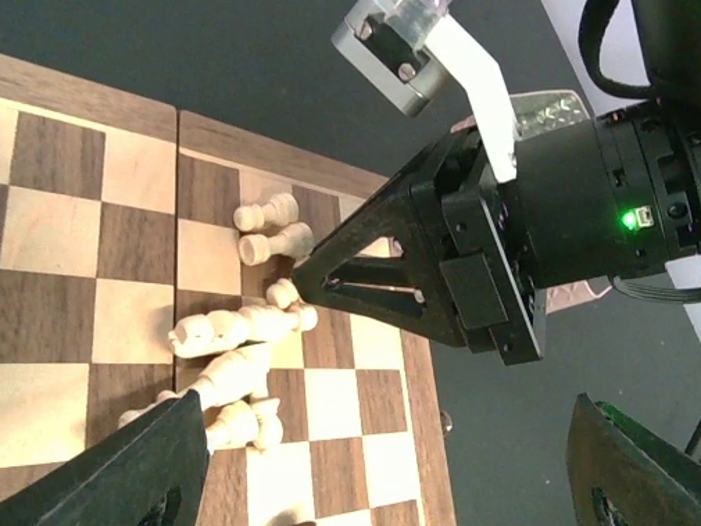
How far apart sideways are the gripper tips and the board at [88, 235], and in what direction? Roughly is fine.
111 millimetres to the left.
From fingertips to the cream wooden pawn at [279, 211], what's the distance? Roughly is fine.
175 millimetres.
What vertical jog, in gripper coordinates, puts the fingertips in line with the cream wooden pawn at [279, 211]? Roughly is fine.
27 millimetres down.
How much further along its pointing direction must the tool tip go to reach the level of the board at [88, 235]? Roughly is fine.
106 millimetres.
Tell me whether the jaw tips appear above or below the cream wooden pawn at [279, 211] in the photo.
Below.
